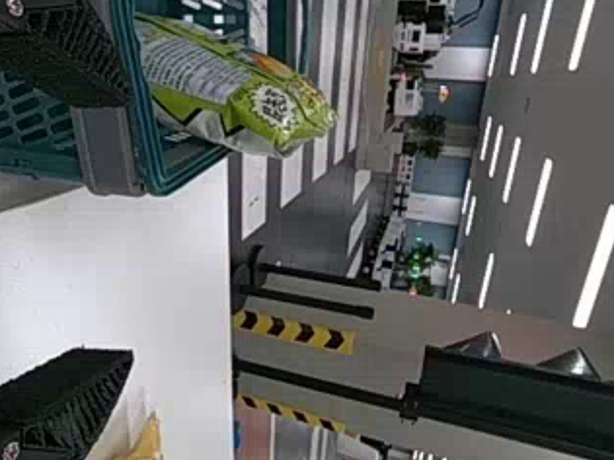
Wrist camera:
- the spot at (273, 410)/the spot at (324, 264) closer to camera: the spot at (273, 410)
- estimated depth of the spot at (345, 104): 5.27 meters
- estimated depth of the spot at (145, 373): 0.54 meters
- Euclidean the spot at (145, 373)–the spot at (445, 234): 15.11 meters
